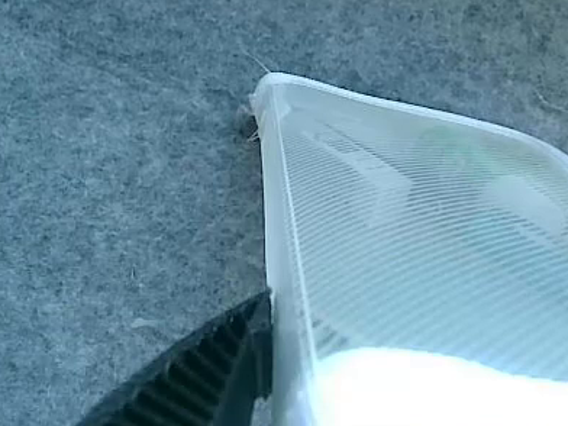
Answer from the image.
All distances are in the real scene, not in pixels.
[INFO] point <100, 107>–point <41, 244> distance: 6.3 centimetres
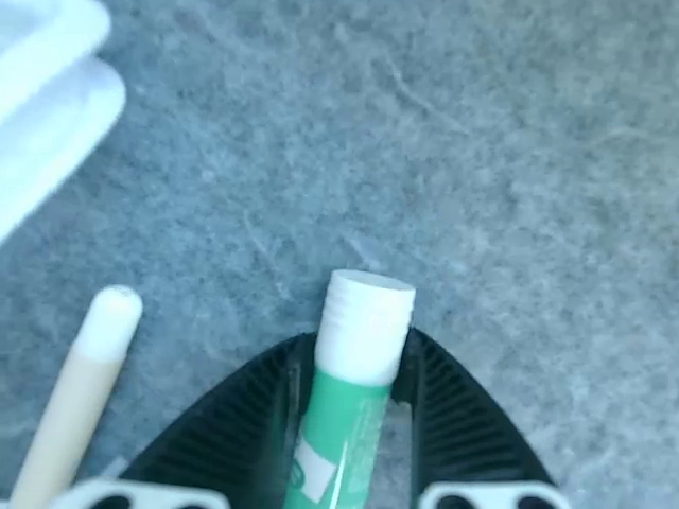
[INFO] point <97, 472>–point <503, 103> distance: 14.1 centimetres
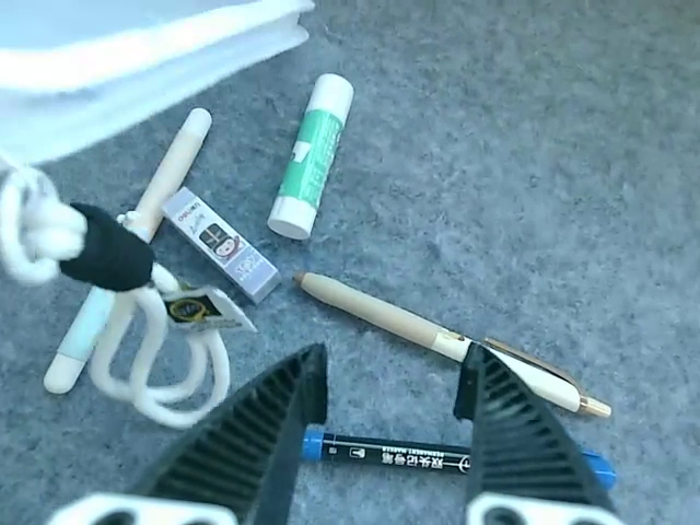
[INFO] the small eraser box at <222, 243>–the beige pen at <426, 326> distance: 9.5 centimetres
